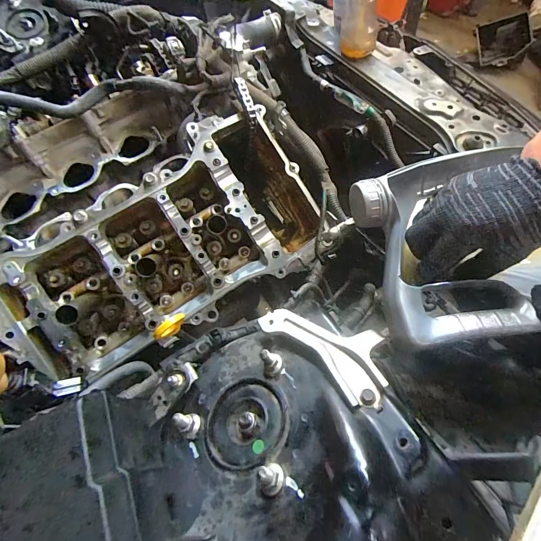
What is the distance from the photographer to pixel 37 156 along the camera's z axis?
22.17 inches

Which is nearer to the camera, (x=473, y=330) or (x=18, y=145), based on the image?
(x=473, y=330)

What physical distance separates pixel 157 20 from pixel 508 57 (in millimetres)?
1838

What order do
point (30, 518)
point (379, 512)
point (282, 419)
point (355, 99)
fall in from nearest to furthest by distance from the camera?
1. point (30, 518)
2. point (379, 512)
3. point (282, 419)
4. point (355, 99)

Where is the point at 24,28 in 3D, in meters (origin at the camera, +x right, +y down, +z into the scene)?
(-0.517, -0.514, 0.692)

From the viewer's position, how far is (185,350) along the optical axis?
15.31 inches

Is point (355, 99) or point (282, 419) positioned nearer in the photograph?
point (282, 419)

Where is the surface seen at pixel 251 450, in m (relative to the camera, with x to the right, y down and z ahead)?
(-0.015, 0.159, 0.316)

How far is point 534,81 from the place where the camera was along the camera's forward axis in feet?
4.781

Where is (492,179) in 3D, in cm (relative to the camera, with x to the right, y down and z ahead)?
(20.9, -8.6, 28.9)

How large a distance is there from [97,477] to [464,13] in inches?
107.30

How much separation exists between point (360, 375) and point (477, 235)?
168 millimetres

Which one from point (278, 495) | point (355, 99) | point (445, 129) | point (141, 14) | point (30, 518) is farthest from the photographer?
point (141, 14)

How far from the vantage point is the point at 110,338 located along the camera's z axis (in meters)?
0.520

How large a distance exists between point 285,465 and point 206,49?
0.553 m

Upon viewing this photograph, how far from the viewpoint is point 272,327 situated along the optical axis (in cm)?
36.4

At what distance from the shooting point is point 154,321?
0.492 m

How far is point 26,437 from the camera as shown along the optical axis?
242mm

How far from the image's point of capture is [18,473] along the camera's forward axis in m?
0.234

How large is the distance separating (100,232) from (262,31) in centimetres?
53.6

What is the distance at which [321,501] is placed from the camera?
0.865ft

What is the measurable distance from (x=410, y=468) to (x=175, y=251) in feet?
1.429

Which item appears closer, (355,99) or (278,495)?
(278,495)
